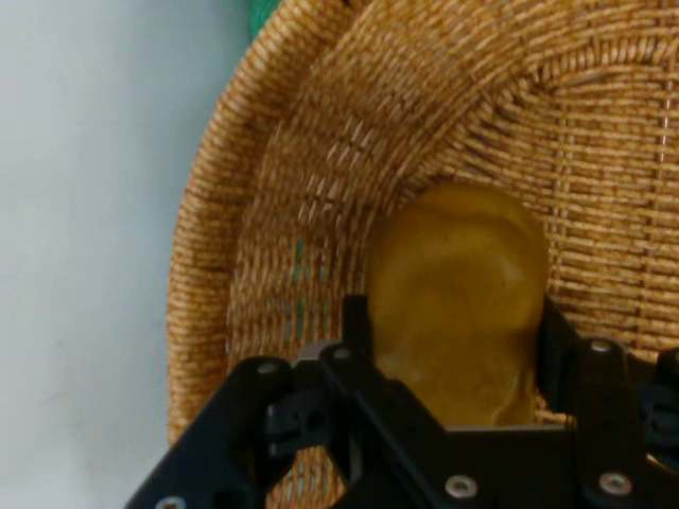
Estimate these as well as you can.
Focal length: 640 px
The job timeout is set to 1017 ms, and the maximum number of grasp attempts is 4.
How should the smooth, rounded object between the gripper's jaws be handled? Grip gently and lift slowly.
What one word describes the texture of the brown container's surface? Woven
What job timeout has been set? 1017 ms
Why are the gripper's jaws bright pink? The gripper's jaws are not pink; they are black.
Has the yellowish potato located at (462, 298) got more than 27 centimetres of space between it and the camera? No.
